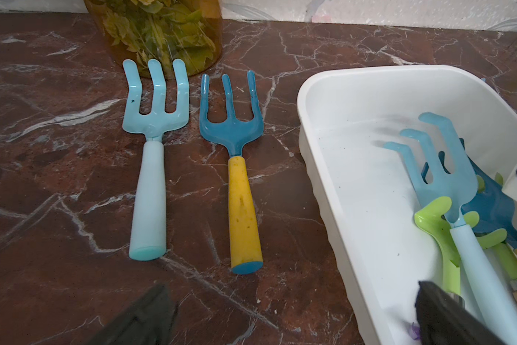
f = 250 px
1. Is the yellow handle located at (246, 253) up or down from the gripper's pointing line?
down
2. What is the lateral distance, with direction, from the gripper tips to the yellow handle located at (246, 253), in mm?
37 mm to the left
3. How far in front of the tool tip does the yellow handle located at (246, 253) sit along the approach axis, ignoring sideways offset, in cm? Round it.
8 cm
